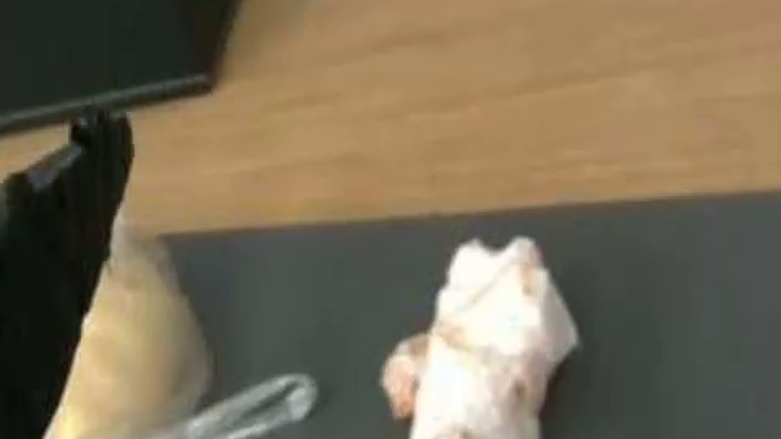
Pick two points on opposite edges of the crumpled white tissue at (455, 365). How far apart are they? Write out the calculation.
Real span ≈ 6.5 cm
Endpoints: (383, 383), (578, 335)
Span in the image = √((578 - 383)² + (383 - 335)²) = 201 px
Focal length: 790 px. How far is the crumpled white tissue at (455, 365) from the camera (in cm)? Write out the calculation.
Distance = focal length × real span / span in the image = 790 × 6.5 / 201 = 25.5 cm
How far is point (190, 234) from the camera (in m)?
0.34
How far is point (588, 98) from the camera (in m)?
0.34
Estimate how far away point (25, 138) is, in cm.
42.5
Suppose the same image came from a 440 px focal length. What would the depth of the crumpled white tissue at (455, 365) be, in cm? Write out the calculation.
Distance = focal length × real span / span in the image = 440 × 6.5 / 201 = 14.2 cm
